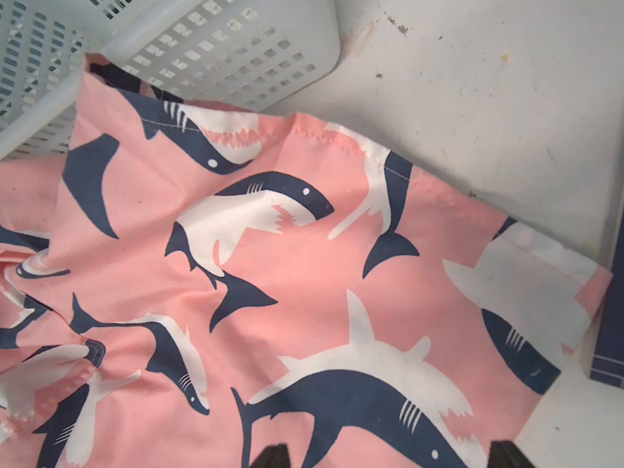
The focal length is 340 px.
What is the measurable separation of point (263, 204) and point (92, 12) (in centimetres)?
38.0

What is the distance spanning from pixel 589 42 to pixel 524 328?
0.143 metres

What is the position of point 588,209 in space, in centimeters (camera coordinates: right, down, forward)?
(13.2, -1.1, 14.0)

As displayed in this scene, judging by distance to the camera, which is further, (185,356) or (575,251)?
(185,356)

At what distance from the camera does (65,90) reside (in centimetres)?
20.6

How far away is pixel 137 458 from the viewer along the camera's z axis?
25.8cm

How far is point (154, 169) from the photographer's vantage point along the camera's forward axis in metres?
0.215

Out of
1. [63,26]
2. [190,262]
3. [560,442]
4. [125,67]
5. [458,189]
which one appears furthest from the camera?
[63,26]

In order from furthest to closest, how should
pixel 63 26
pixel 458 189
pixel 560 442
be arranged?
pixel 63 26 → pixel 458 189 → pixel 560 442

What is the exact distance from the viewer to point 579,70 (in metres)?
0.158

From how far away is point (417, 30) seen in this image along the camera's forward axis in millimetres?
222

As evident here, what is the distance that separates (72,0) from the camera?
437 mm

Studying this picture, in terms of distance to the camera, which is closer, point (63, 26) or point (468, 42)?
point (468, 42)

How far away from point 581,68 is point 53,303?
1.177 ft

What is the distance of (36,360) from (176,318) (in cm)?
12.2

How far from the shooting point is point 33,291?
264mm

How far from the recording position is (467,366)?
152 mm

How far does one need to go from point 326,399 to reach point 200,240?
12.2 centimetres

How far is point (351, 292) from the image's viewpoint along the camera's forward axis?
194mm

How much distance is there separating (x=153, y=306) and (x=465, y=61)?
0.857ft

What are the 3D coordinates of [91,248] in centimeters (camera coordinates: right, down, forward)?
(-13.4, 1.0, 24.3)

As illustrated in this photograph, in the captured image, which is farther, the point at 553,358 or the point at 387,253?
the point at 387,253

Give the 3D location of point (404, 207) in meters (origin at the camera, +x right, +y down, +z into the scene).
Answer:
(0.053, -0.014, 0.186)
